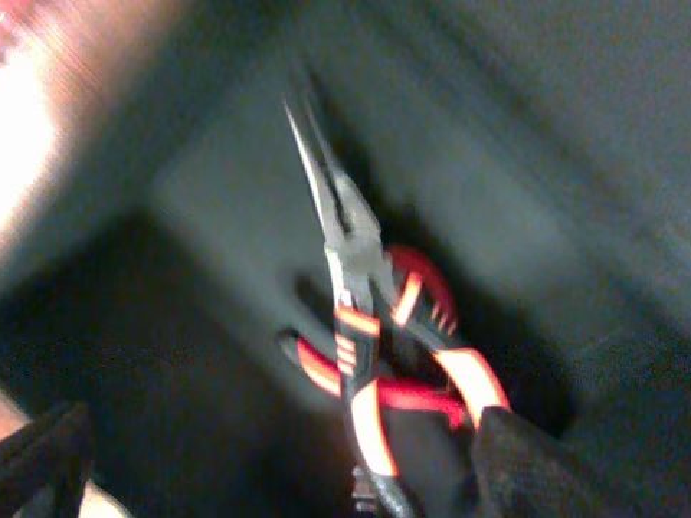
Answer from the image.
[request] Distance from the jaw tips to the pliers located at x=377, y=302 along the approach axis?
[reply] Roughly 0.077 meters
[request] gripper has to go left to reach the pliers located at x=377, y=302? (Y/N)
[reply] N
